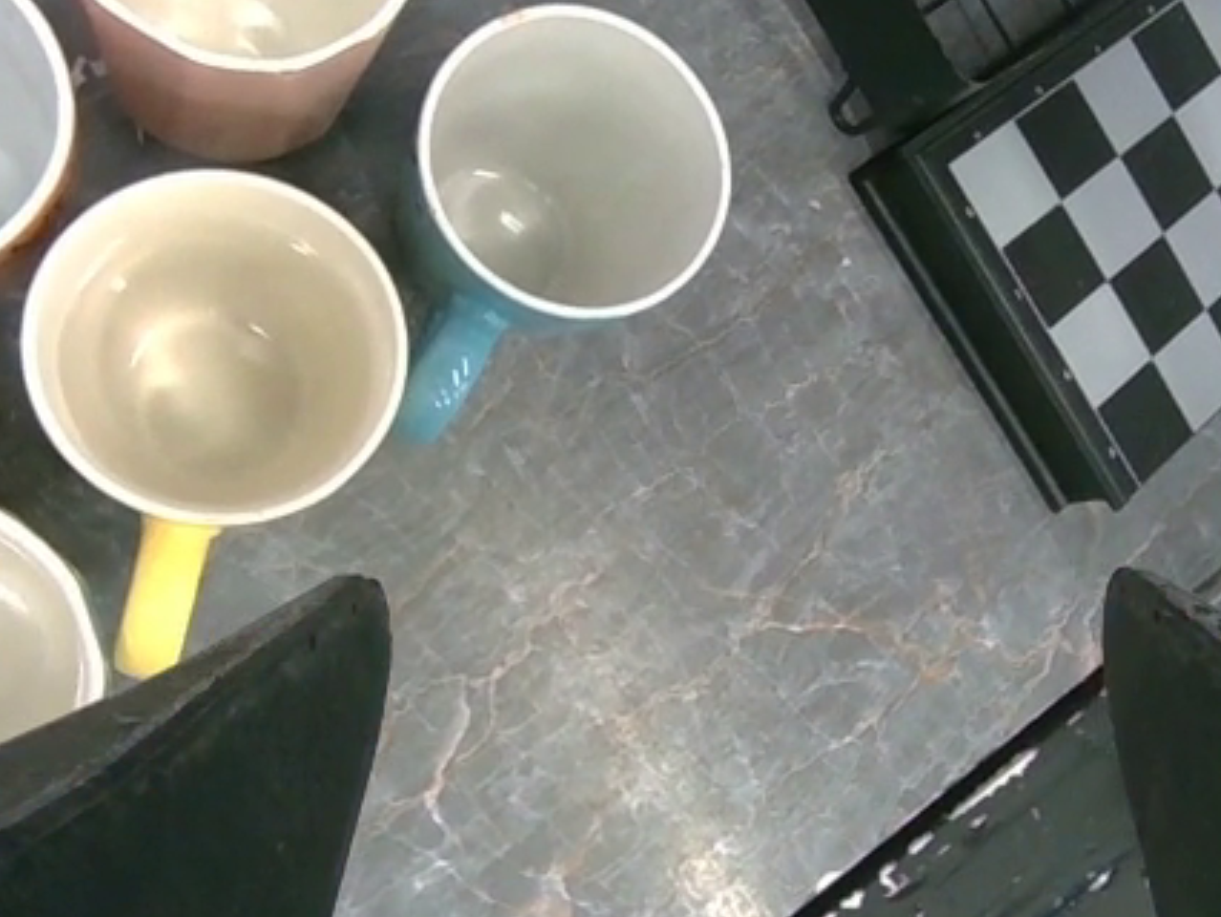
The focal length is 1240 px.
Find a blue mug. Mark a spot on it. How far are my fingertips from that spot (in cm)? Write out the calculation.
Where the fingertips would meet: pixel (739, 603), depth ≈ 14.9 cm
Blue mug: pixel (571, 141), depth ≈ 38.0 cm
Ahead = object depth − fingertip depth = 38.0 − 14.9 = 23.1 cm
Right of the fingertips ≈ -5.4 cm
Down from the fingertips ≈ -11.2 cm
Total distance = √(ahead² + right² + down²) = √(23.1² + (-5.4)² + (-11.2)²) = 26.2 cm
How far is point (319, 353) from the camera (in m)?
0.347
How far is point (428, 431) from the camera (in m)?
0.318
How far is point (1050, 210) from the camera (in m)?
0.462
